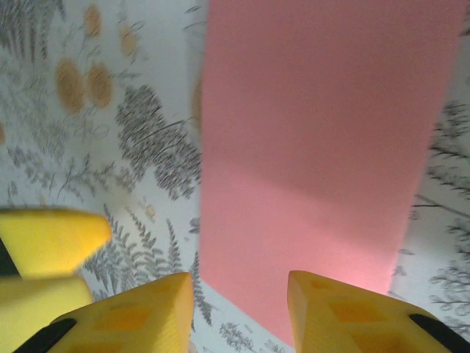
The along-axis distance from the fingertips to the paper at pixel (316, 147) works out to 4 centimeters.
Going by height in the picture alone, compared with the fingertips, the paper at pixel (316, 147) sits higher.
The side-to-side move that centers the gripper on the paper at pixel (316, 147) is 3 centimeters right.
